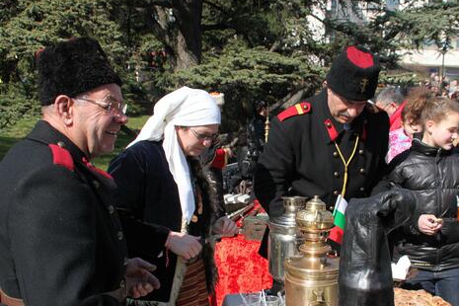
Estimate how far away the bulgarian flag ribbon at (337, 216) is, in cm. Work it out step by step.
Opposite edges: (342, 195), (334, 242)
Actual size: about 20.2 cm
Apparent size = sqrt((342 - 334)^2 + (242 - 195)^2) = 48 px
Focal length: about 530 px
Depth = focal length * actual size / apparent size = 530 * 20.2 / 48 = 223.0 cm
